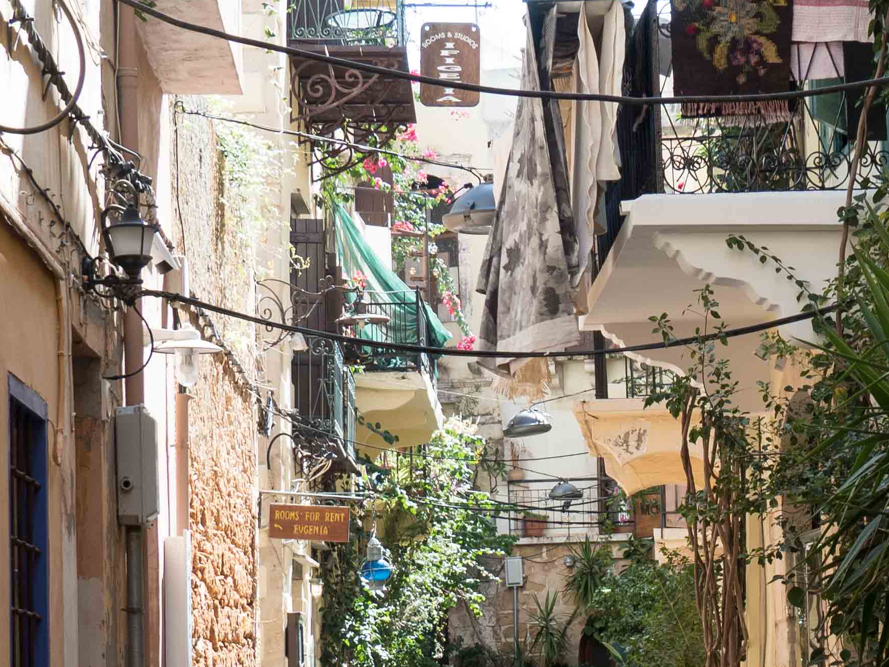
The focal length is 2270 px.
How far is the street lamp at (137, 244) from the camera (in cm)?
873.4
